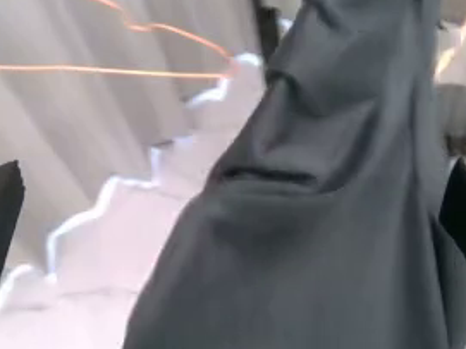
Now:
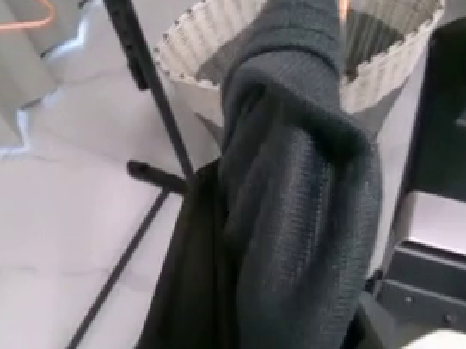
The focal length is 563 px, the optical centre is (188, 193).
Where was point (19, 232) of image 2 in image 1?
[136, 260]
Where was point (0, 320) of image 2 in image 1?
[106, 339]
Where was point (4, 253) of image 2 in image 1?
[119, 277]
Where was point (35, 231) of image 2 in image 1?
[150, 261]
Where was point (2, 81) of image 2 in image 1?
[145, 119]
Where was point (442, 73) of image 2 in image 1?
out of view
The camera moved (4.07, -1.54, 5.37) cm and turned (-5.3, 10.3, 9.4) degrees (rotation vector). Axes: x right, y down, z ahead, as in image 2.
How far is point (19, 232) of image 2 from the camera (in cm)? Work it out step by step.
Match in image 1: (136, 260)
Lens distortion: small
Corrected for the turn = (136, 260) rotated by (5.3, -10.3, -9.4) degrees = (40, 225)
Disparity in x = 40 - 19 = 21 px
Pixels from centre = 40 - 188 = -148 px
Depth = (focal length * move right - pixels from centre * move ahead) / disparity = (563 * 4.07 - (-148) * 5.37) / 21 = (2291.41 - (-794.76)) / 21 = 3086.17 / 21 = 147.0 cm
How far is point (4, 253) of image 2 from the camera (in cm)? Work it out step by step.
Match in image 1: (119, 277)
Lens distortion: small
Corrected for the turn = (119, 277) rotated by (5.3, -10.3, -9.4) degrees = (26, 245)
Disparity in x = 26 - 4 = 22 px
Pixels from centre = 26 - 188 = -162 px
Depth = (focal length * move right - pixels from centre * move ahead) / disparity = (563 * 4.07 - (-162) * 5.37) / 22 = (2291.41 - (-869.94)) / 22 = 3161.35 / 22 = 143.7 cm
